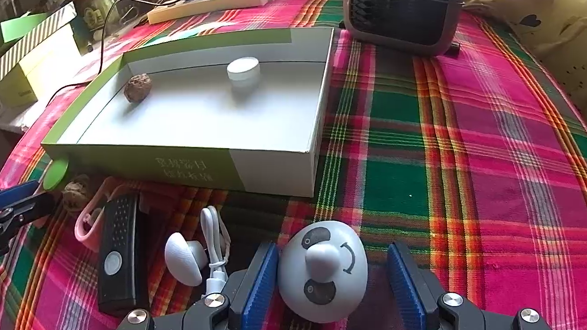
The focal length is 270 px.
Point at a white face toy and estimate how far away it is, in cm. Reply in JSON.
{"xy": [323, 260], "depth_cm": 9.6}
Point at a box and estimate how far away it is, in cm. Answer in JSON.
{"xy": [198, 132], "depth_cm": 17.8}
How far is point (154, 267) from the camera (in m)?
0.119
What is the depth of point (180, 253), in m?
0.101
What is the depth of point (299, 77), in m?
0.215
